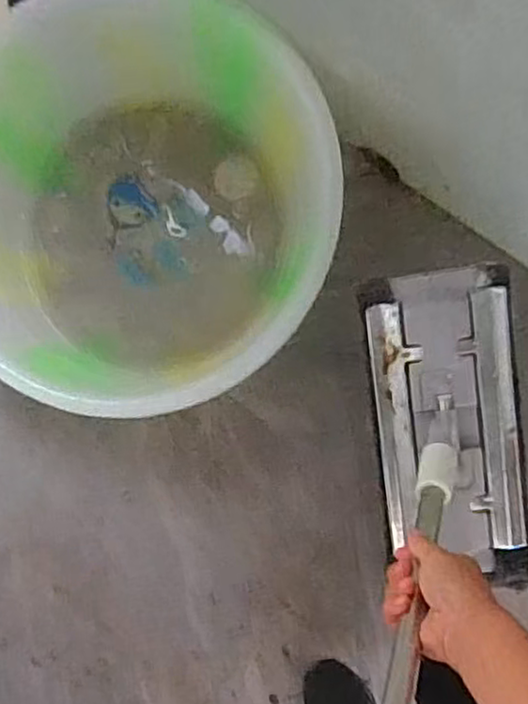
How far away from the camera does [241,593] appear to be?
3.248 ft

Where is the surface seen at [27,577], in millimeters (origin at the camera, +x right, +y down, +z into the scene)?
(-369, 351, 1011)

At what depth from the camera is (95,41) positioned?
1.005 metres

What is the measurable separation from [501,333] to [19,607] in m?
0.797

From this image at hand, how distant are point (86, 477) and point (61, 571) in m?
0.151

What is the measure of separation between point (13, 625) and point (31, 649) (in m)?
0.046

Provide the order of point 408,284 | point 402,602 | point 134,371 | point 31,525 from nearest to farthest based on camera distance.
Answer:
point 402,602 → point 408,284 → point 134,371 → point 31,525

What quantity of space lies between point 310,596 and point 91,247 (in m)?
0.608

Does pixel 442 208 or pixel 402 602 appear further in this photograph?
pixel 442 208

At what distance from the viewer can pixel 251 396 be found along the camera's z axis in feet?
3.293

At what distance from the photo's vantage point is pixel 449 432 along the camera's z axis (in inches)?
28.55

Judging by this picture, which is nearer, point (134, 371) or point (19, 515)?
point (134, 371)

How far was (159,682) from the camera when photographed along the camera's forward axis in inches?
38.08

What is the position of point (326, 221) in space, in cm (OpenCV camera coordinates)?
(7.4, -15.3, 87.7)

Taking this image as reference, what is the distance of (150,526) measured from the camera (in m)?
1.005

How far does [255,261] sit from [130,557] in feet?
1.553

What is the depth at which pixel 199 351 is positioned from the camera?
37.20 inches

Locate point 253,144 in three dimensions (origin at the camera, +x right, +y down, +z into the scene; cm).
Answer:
(-1.7, -27.2, 98.2)

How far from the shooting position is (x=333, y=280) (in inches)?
39.31

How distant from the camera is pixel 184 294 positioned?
0.990 m

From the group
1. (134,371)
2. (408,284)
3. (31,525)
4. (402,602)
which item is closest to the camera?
(402,602)

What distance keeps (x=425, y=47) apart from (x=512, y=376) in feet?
1.104

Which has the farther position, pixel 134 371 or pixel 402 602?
pixel 134 371
